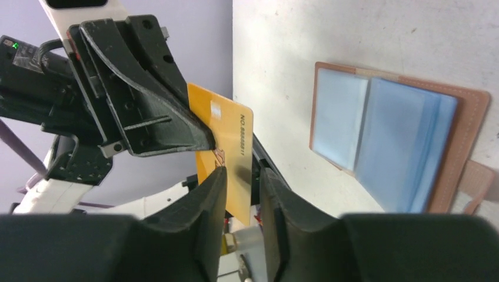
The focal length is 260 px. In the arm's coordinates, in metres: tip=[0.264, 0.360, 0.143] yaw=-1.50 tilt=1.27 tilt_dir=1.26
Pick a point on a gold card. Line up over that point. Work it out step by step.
Gold card: pixel (224, 114)
Where the gripper would land: (402, 140)
Gap right in the image ~ -0.009 m
Gap up in the image ~ 0.034 m
Image right, in the arm's axes = (cos(yaw), sin(yaw)) = (cos(-1.50), sin(-1.50)) = (0.071, -0.997)
Image up, in the arm's axes = (-sin(yaw), cos(yaw)) = (0.997, 0.071)
Move = gap right * image right + gap up * image up = -0.009 * (0.071, -0.997) + 0.034 * (0.997, 0.071) = (0.033, 0.011) m
New position = tip + move = (0.264, 0.360) + (0.033, 0.011) = (0.297, 0.371) m
Distance to move = sqrt(0.033**2 + 0.011**2) = 0.035 m
Already lined up (within 0.02 m)? 0.035 >= 0.02, so no
